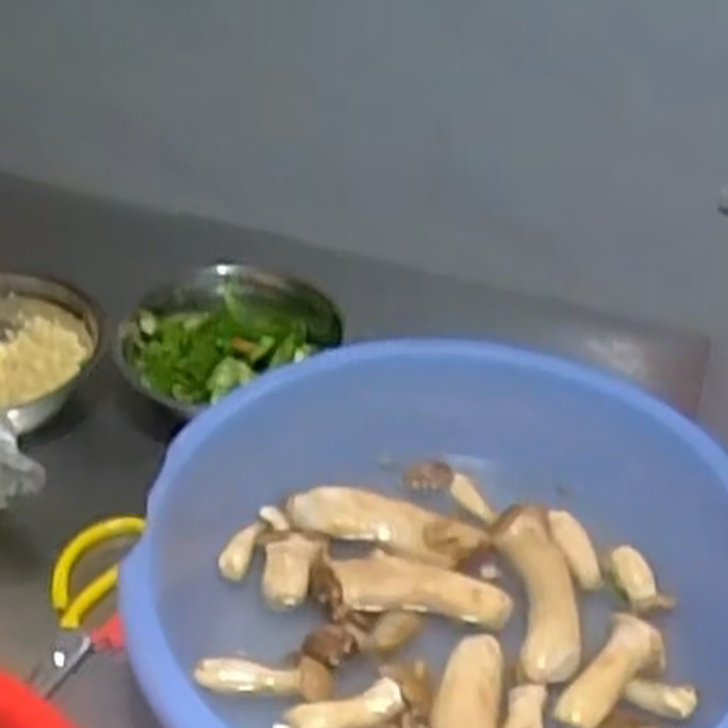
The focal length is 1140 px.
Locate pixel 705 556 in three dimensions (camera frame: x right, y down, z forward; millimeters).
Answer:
(215, 121, 709)

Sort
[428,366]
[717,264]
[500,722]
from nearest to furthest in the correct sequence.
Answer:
[500,722], [428,366], [717,264]

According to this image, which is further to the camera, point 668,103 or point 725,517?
point 668,103

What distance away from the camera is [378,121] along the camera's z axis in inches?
58.96

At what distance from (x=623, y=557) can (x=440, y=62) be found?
0.762 meters

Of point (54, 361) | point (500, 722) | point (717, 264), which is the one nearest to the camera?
point (500, 722)

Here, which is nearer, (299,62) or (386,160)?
(299,62)

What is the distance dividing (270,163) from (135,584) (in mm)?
1152

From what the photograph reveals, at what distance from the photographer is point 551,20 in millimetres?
1118

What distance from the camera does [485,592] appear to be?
718mm

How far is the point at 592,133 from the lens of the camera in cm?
141.7

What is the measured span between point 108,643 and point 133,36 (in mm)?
839

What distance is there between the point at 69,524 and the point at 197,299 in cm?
20.0

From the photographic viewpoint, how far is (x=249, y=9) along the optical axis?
1.219 meters

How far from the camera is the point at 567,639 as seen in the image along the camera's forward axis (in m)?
0.694

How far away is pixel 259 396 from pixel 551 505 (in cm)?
22.2

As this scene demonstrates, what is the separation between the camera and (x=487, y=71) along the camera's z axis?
136.9 cm

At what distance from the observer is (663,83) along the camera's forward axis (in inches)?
48.34

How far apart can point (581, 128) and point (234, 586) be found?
870mm

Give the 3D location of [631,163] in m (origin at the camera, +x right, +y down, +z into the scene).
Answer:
(0.343, -0.256, 1.465)

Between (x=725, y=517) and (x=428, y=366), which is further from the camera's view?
(x=428, y=366)

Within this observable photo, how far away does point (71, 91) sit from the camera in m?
1.523

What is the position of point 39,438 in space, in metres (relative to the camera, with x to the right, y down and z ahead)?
(-0.237, 0.055, 0.843)
